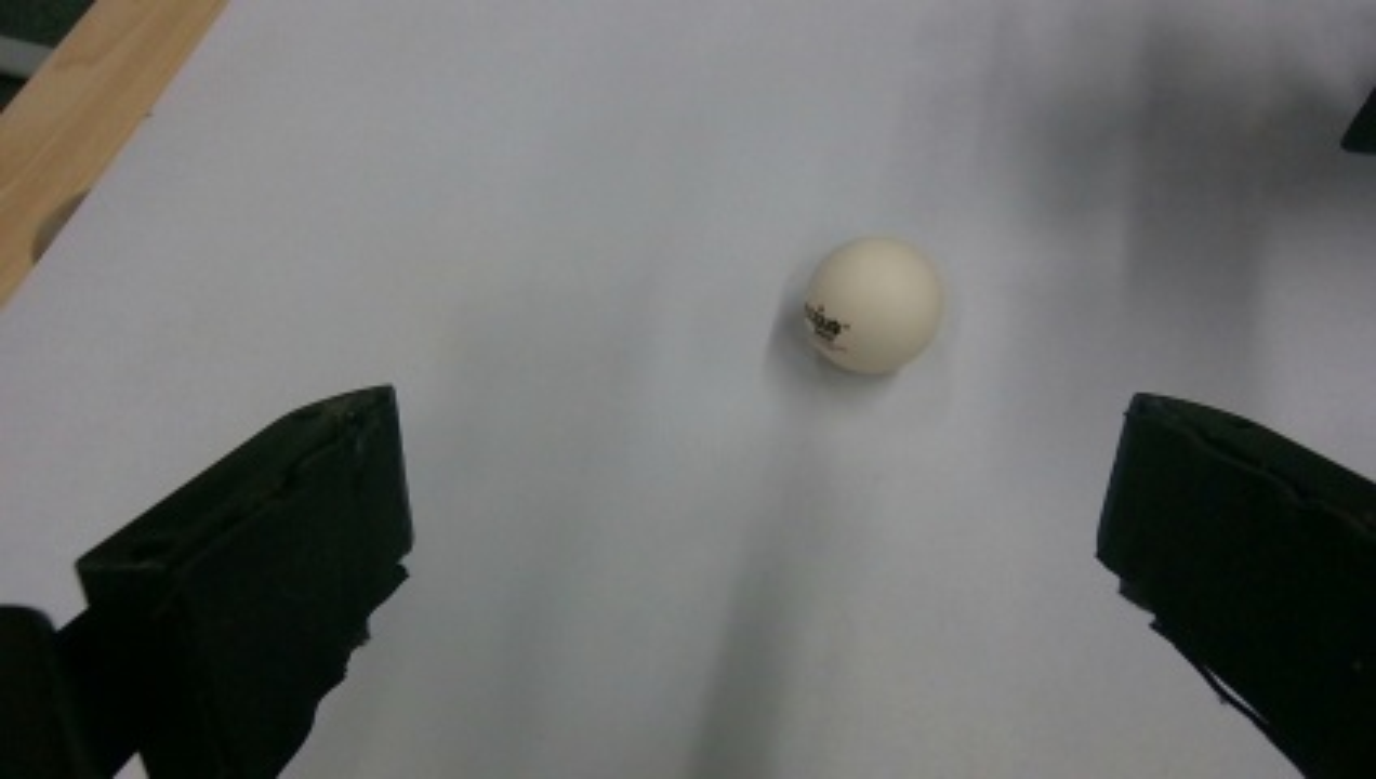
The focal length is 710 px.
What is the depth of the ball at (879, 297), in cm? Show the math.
Actual size ≈ 3.8 cm
Edge pixels: (823, 354), (919, 258)
Size in the image = √((919 - 823)² + (354 - 258)²) = 136 px
Distance = focal length × actual size / size in the image = 710 × 3.8 / 136 = 19.8 cm
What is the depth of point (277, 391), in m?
0.23
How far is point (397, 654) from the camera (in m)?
0.20
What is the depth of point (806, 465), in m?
0.21
